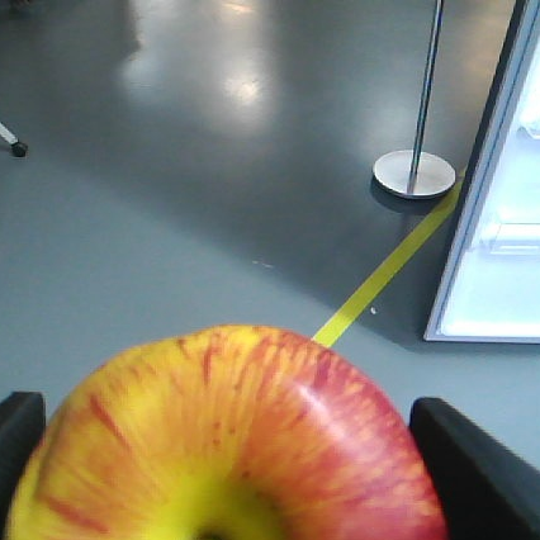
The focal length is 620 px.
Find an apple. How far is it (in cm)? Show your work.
Position in the image: (227, 468)
Opposite edges: (27, 467), (424, 467)
Span in pixels = 424 − 27 = 397 px
Real span ≈ 6.0 cm
Depth = focal length × real span / span in pixels = 620 × 6.0 / 397 = 9.4 cm
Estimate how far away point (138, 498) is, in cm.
8.9
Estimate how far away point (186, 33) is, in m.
3.172
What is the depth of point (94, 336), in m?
1.696
